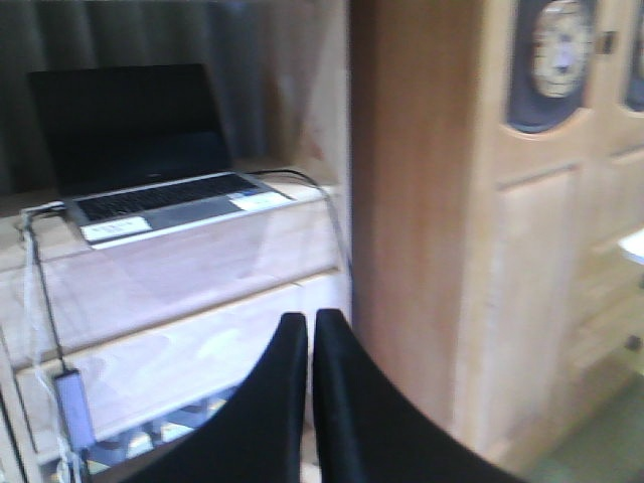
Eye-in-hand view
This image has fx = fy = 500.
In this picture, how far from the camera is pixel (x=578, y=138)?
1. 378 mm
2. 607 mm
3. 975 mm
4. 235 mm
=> 3
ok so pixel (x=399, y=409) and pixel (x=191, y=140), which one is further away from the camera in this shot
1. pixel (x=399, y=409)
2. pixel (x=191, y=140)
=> 2
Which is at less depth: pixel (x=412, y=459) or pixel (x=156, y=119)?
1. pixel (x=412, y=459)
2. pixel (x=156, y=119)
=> 1
